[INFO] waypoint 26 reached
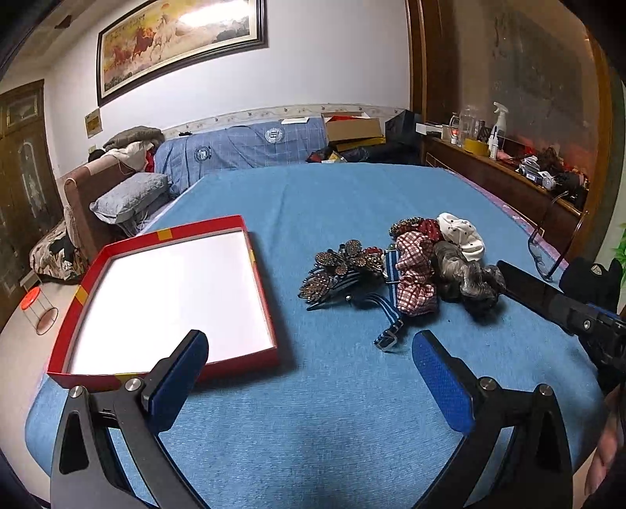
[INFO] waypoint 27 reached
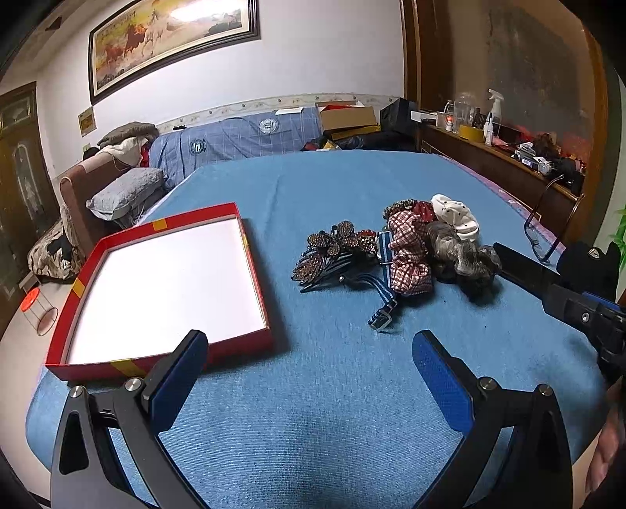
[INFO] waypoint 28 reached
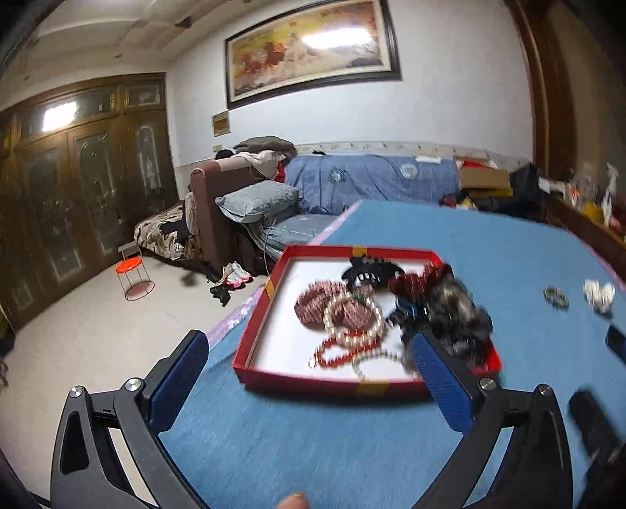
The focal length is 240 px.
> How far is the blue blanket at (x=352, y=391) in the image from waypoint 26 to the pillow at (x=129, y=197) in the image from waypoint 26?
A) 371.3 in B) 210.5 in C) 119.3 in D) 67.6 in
D)
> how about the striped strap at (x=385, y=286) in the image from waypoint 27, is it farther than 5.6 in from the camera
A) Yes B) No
A)
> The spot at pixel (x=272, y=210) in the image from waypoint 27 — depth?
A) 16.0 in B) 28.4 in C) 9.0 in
A)
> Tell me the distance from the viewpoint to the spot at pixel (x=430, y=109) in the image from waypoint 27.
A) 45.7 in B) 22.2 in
A)
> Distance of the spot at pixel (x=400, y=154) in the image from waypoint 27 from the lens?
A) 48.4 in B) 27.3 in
B)
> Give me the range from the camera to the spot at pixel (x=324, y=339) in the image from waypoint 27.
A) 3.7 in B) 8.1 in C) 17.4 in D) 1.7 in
B)
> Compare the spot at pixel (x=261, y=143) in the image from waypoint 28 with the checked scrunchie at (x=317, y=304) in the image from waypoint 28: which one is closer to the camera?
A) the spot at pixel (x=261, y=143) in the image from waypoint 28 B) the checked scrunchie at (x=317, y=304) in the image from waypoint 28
B)
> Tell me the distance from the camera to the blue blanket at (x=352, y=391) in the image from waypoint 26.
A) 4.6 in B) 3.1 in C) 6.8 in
C)
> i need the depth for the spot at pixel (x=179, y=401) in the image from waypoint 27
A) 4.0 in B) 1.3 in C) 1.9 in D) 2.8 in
D)
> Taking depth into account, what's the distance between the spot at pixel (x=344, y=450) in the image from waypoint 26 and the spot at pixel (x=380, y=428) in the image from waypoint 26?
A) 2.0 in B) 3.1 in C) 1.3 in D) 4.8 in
C)
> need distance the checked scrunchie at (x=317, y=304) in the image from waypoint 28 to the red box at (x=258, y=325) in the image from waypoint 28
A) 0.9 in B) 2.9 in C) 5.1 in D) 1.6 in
B)
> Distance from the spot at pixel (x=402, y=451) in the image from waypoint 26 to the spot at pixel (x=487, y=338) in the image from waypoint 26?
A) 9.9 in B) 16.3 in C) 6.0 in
C)
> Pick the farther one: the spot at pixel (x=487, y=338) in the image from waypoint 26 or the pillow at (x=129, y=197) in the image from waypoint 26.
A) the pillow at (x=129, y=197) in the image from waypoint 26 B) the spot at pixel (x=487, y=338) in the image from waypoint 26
A)
